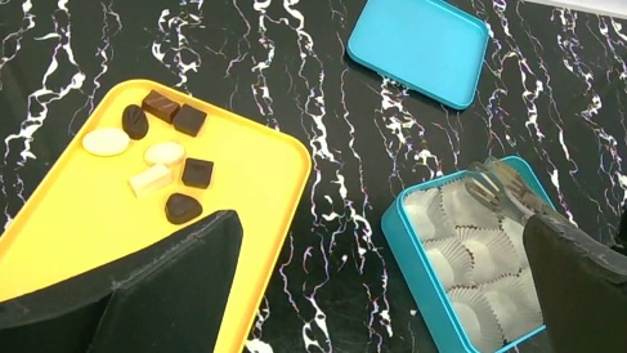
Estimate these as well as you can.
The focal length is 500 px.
Q1. In the camera's view, which direction should the gripper travel to get farther from the chocolate located at 157,104, right or left?
A1. Right.

Q2. If the robot collected items in top-down order as shown in the photo, which of the chocolate located at 157,104 or the paper cup located at 471,308 would be collected earlier?
A2. The chocolate.

Q3. Suppose someone at the camera is told the paper cup located at 471,308 is leftward of the chocolate located at 157,104. Were they told the truth?
A3. No.

Q4. To move the paper cup located at 471,308 away from the middle of the image, do I slide it left or right?
A4. Right.

